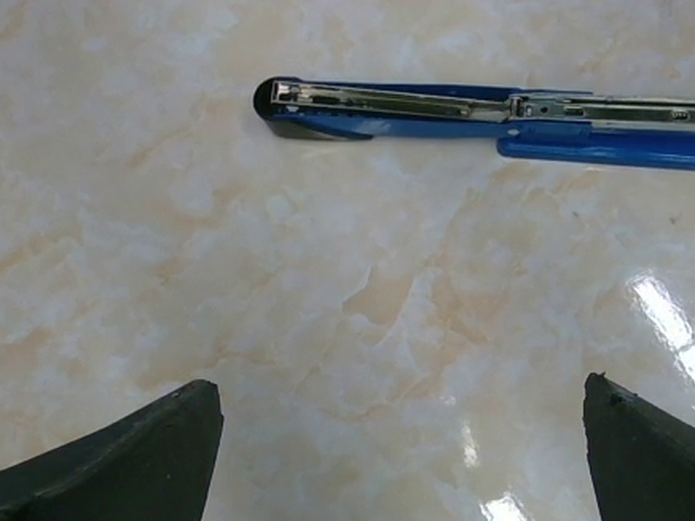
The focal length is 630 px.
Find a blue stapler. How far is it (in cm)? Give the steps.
Location: (684, 134)
Edges: (514, 156), (517, 88)
Size in the image = √((517 - 514)² + (156 - 88)²) = 68 px
True size ≈ 3.7 cm
Depth = focal length × true size / size in the image = 630 × 3.7 / 68 = 34.3 cm
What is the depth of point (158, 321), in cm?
35.3
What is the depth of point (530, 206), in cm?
35.2
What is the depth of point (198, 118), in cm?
37.4
